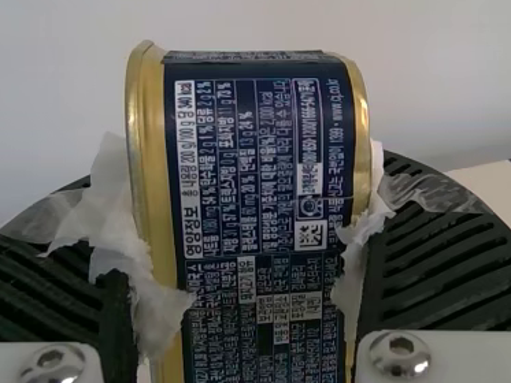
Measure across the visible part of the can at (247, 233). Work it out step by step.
Real size ~ 4.0 cm
Edge pixels: (146, 243), (350, 223)
Size in pixels = sqrt((350 - 146)**2 + (243 - 223)**2) = 205 px
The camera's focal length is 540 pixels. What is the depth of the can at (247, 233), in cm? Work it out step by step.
Depth = focal length * real size / size in pixels = 540 * 4.0 / 205 = 10.5 cm
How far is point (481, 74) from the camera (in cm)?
53.4
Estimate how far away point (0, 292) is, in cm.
8.6
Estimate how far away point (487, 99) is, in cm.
55.7
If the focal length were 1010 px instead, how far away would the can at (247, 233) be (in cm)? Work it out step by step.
Depth = focal length * real size / size in pixels = 1010 * 4.0 / 205 = 19.7 cm
